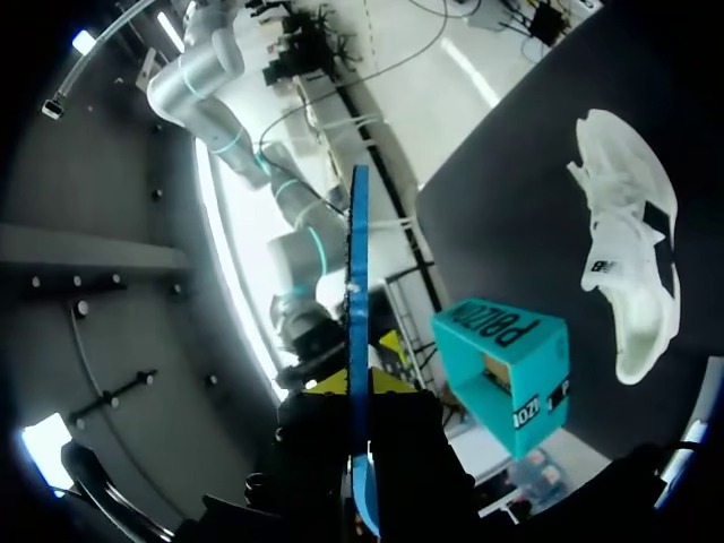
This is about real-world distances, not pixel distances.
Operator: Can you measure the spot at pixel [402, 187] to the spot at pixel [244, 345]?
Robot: Around 2.87 meters.
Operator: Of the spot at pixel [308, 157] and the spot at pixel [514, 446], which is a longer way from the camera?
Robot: The spot at pixel [308, 157].
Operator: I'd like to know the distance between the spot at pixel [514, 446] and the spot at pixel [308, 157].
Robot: Around 3.55 meters.
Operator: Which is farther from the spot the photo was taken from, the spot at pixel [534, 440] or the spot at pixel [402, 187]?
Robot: The spot at pixel [402, 187].
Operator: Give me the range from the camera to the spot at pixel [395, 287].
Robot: Around 3.18 meters.
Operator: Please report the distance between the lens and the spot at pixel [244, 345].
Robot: Around 2.72 meters.
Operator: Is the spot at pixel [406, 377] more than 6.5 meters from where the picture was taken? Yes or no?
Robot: No.
